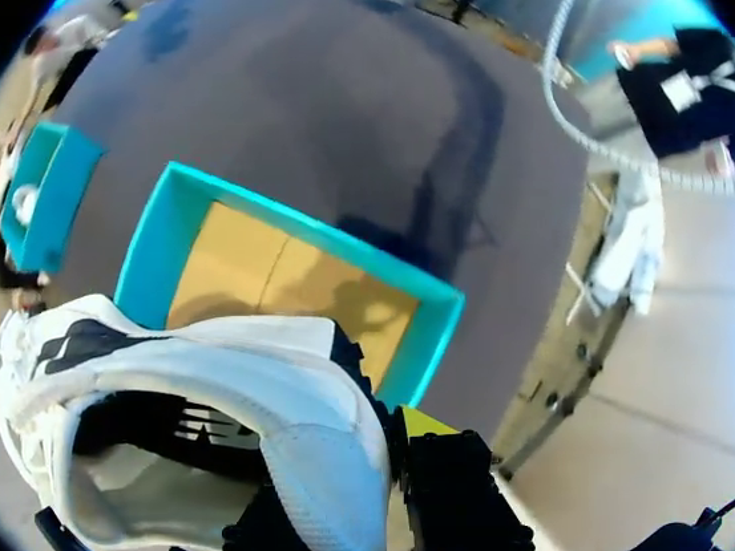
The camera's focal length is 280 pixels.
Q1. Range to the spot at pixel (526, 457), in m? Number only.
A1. 1.129

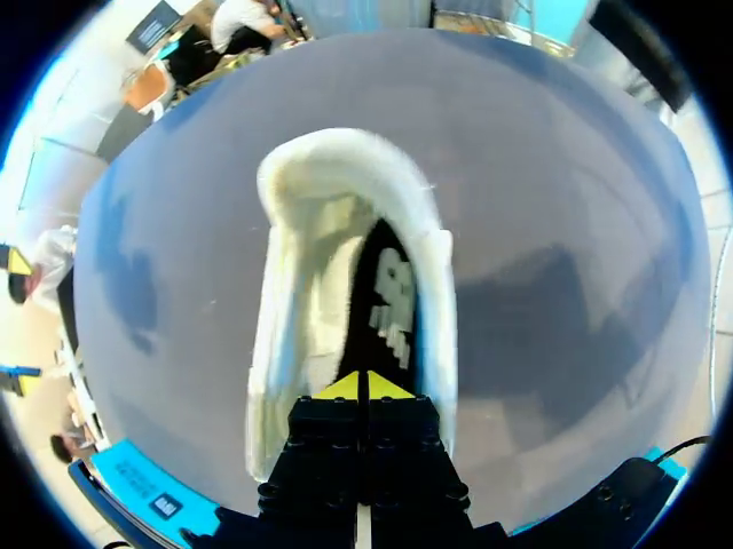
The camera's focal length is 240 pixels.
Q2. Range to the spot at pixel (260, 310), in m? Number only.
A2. 0.183

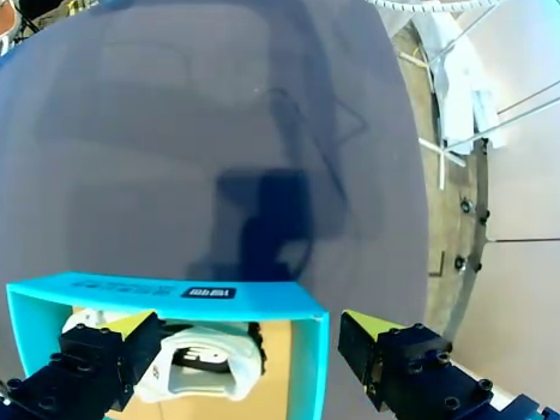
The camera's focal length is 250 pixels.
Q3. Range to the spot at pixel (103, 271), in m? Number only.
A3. 0.307

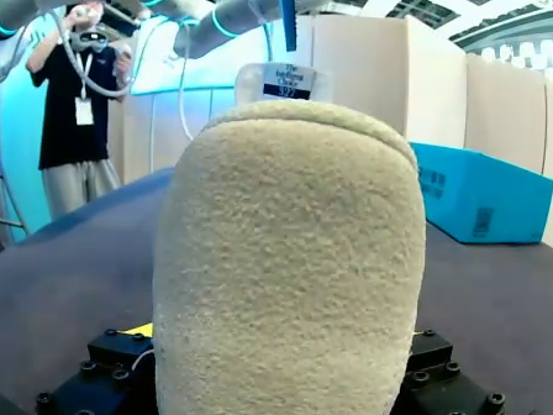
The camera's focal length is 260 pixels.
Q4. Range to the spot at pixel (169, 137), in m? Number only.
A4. 1.749

